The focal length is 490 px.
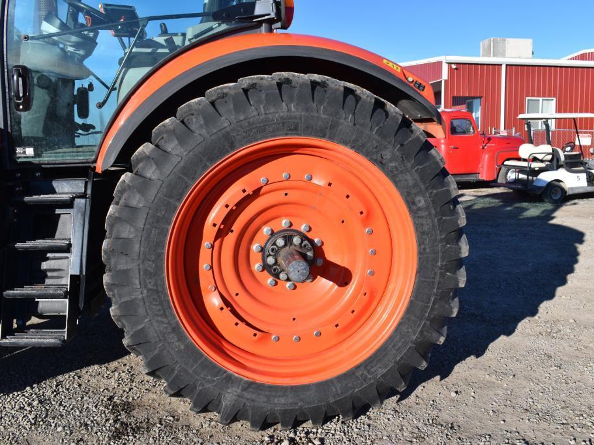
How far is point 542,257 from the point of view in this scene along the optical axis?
5.69m

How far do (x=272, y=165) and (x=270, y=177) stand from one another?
6 centimetres

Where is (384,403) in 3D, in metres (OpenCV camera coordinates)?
(0.45, 0.93, 2.54)

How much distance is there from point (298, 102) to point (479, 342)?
2.10 metres

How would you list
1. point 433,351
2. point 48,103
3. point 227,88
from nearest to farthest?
1. point 227,88
2. point 48,103
3. point 433,351

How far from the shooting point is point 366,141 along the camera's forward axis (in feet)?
7.29

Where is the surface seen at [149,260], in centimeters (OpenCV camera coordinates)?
(-64, 16, 215)

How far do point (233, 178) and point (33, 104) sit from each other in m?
1.15

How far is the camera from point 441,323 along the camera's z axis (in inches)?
91.6

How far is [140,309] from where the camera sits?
85.4 inches

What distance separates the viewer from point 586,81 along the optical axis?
19.1 metres

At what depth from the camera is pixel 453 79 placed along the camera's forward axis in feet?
58.5

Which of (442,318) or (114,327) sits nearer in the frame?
(442,318)

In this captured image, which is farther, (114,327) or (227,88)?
(114,327)

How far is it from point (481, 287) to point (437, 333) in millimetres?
2417

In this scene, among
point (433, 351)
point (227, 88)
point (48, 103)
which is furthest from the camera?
point (433, 351)

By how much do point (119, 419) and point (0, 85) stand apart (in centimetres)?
177

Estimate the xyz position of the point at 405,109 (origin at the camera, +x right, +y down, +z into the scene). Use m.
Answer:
(0.60, -0.62, 2.71)

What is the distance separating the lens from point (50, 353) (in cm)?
319

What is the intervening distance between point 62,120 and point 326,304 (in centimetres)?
164

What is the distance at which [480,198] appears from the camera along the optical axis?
11.9 m

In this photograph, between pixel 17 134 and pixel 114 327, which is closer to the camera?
pixel 17 134

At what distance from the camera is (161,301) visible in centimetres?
218
